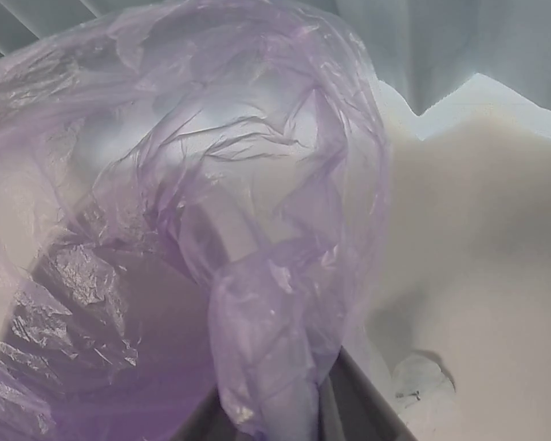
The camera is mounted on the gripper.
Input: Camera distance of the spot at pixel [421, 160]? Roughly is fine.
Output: 40 centimeters
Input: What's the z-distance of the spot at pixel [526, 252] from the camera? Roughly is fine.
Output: 29 centimeters
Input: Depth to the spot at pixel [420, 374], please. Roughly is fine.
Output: 31 centimeters
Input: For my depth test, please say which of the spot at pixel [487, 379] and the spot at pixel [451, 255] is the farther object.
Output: the spot at pixel [451, 255]
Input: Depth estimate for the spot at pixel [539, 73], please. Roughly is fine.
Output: 28 centimeters
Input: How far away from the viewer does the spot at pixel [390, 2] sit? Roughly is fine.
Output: 27 centimeters
